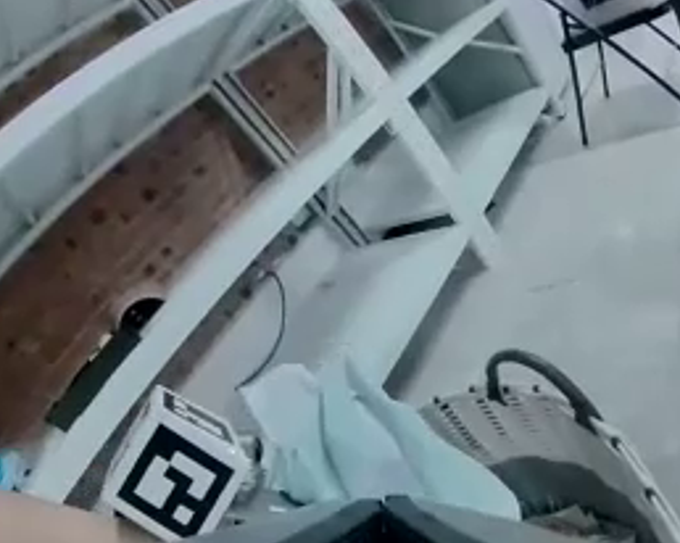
Input: Please report the distance between the lens and the spot at column 578, row 141.
[a] 1945 millimeters
[b] 1363 millimeters
[c] 955 millimeters
[d] 2776 millimeters
Output: b
Input: For this image, is the camera closer to the spot at column 325, row 293 or not, when compared with the spot at column 596, row 299?
[a] Yes
[b] No
Output: b
Input: Could you estimate how far the spot at column 446, row 185 is from the camera?
[a] 1087 millimeters
[b] 1623 millimeters
[c] 728 millimeters
[d] 2423 millimeters
Output: a
